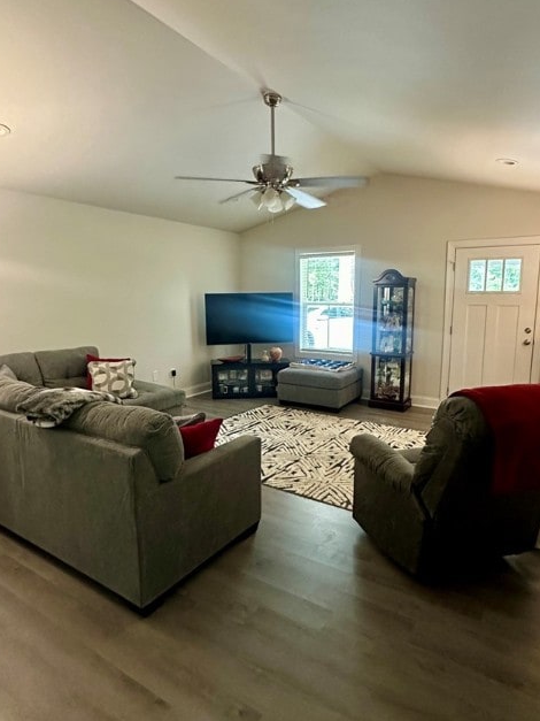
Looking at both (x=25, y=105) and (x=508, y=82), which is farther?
(x=25, y=105)

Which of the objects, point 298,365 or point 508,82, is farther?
point 298,365

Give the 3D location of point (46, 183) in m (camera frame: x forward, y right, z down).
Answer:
(3.99, -2.07, -1.65)

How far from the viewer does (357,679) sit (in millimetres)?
1651

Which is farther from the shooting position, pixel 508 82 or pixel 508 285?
pixel 508 285

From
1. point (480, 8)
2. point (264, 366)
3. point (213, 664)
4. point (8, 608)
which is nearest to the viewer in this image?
point (480, 8)

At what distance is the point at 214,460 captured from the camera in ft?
7.45

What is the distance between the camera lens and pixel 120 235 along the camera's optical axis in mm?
4993

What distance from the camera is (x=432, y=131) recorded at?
9.75ft

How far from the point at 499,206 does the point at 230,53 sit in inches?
137

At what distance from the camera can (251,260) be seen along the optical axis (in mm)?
6713

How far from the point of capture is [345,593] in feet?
6.91

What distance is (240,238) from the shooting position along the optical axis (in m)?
6.77

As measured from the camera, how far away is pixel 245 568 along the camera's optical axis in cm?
232

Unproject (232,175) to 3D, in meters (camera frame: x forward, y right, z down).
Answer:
(4.60, -0.40, -2.02)

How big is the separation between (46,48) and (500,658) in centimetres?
376

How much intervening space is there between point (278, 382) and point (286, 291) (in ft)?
5.21

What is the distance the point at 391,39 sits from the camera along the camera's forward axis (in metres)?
1.79

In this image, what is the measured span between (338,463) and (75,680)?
2387mm

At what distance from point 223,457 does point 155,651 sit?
2.94 ft

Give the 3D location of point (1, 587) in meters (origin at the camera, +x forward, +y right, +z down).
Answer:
(2.21, -1.36, 1.15)

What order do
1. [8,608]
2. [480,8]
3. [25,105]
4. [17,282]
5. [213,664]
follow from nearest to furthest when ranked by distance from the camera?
[480,8] → [213,664] → [8,608] → [25,105] → [17,282]

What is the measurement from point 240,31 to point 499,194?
11.9 ft
